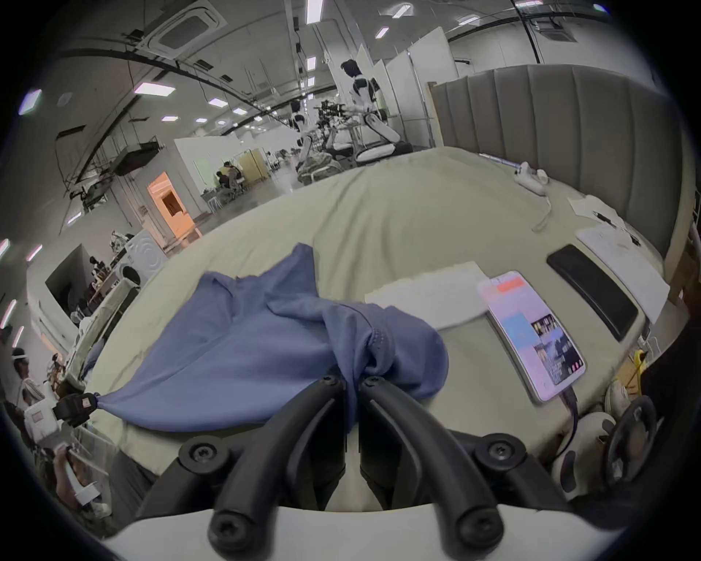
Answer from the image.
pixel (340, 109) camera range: 5.7 ft
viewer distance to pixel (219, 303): 1.1 ft
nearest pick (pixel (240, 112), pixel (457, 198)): Pixel (457, 198)
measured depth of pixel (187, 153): 15.3 ft
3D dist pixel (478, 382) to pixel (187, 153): 27.5 ft
